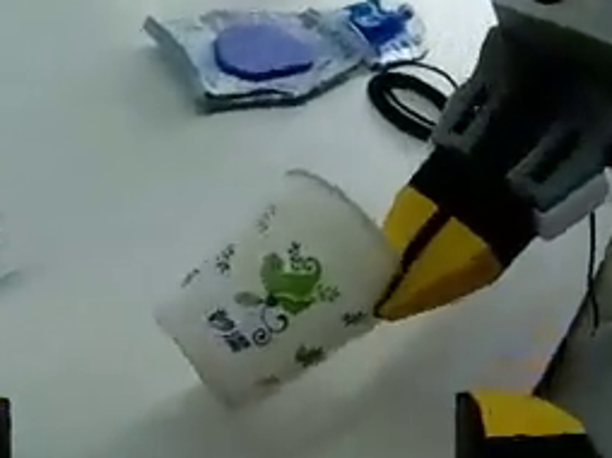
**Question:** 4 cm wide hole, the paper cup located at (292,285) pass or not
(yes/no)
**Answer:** No.

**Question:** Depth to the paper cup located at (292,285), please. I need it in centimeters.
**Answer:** 17.1 cm.

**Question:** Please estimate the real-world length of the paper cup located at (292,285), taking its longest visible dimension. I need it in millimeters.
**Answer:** 81 mm.

